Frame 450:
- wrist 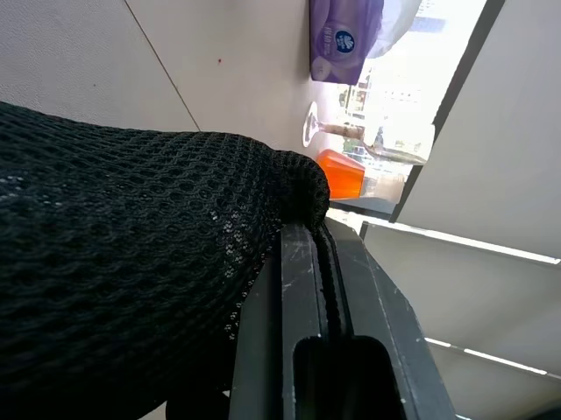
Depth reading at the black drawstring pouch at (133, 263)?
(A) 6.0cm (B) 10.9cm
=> A
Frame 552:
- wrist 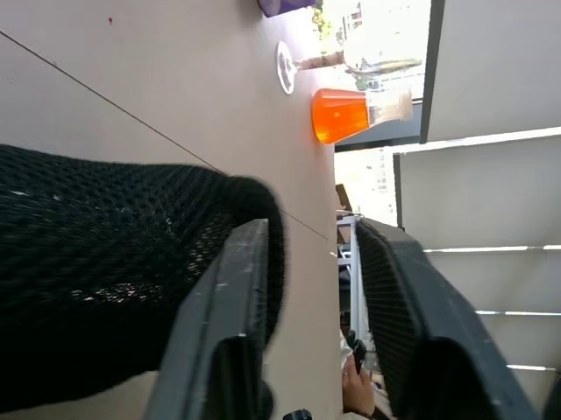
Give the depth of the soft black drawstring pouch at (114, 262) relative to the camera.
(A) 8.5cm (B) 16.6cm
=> A
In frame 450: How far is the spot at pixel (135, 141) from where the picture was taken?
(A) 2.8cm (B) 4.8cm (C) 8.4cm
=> C
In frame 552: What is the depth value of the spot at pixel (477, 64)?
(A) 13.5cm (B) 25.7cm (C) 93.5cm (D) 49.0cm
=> C
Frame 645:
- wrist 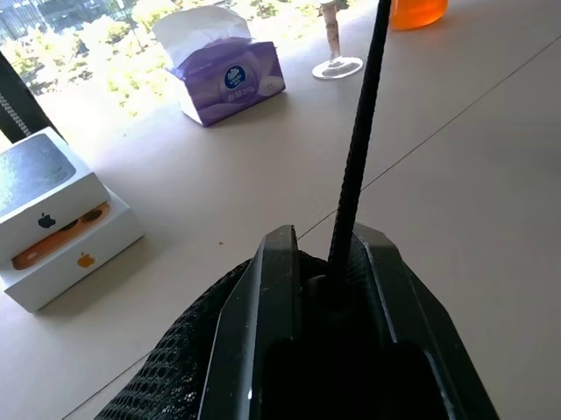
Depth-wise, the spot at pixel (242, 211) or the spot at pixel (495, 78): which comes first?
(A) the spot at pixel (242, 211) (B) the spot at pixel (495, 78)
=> A
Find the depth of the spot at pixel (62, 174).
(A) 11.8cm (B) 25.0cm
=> B
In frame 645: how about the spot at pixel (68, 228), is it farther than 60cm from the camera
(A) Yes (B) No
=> B
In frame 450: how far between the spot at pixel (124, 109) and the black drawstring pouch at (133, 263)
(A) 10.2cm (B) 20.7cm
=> A
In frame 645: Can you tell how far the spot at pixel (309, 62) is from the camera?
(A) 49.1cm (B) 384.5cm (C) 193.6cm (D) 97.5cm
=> A
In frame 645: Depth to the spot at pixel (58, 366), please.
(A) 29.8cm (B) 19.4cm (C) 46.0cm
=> B
